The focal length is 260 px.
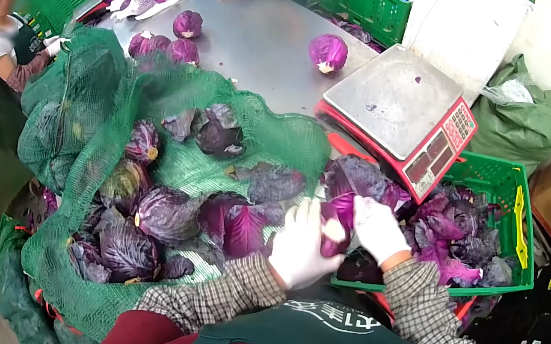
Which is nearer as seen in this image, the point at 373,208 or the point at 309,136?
the point at 373,208

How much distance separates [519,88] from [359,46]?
799 mm

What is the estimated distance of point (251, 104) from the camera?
1.805ft

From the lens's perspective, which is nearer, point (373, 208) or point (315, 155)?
point (373, 208)

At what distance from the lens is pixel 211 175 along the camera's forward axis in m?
0.60

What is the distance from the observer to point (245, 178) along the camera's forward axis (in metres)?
0.57

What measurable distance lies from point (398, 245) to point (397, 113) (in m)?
0.27

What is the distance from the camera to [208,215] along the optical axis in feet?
1.71

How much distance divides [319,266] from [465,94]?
1.18 m

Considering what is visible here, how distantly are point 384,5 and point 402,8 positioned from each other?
0.10 m

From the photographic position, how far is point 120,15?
95.5 centimetres

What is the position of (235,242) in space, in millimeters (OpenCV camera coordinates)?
(-82, 142, 515)

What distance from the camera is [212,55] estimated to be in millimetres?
791

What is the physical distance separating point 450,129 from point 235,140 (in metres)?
0.49

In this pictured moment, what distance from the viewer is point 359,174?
20.85 inches

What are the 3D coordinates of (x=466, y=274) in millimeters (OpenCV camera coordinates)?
(463, 265, 485)

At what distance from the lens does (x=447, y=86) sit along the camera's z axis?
0.51m

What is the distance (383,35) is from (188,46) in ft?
3.33

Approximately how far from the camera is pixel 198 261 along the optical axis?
1.703 ft

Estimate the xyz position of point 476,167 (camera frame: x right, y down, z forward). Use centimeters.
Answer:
(63.6, -0.7, 65.3)

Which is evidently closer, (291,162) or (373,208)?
(373,208)
